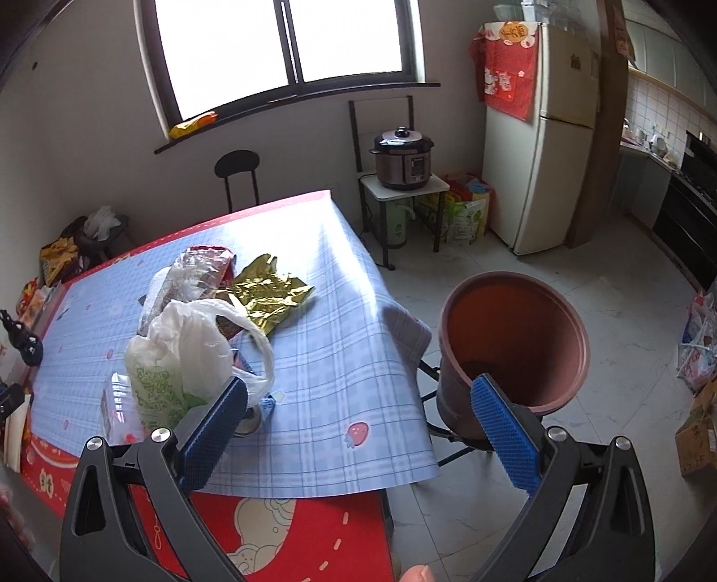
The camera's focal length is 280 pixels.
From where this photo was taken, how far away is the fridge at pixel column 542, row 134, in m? 0.891 m
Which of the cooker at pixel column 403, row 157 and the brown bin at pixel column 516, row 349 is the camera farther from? The cooker
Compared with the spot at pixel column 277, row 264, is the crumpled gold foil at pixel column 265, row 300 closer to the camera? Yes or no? Yes
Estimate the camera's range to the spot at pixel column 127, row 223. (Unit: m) 1.069 m
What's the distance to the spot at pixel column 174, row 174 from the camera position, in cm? 111.8 cm
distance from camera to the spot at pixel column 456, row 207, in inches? 55.0 in
